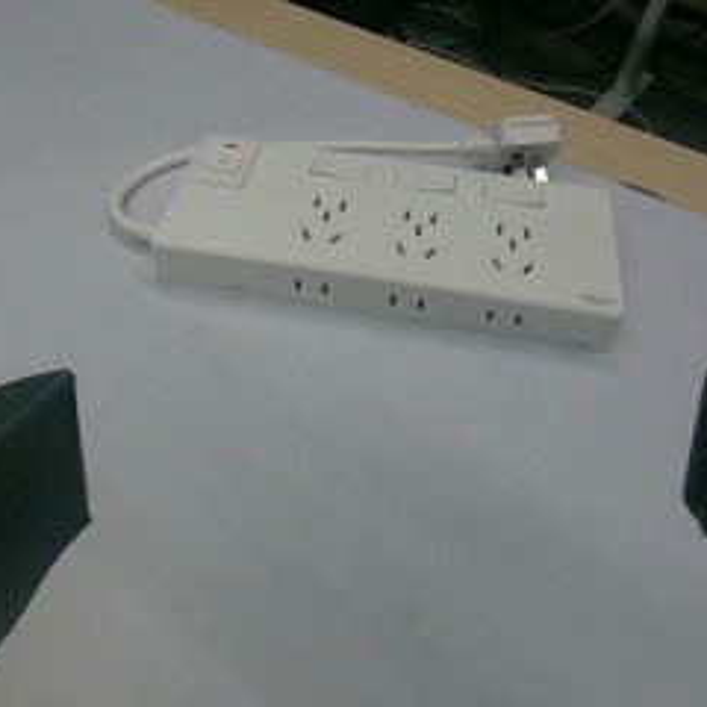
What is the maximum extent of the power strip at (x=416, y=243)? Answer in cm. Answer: I'd guess 21 centimeters.
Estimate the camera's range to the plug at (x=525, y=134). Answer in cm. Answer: That's 34 centimeters.
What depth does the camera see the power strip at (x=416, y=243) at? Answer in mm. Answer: I'd say 295 millimeters.
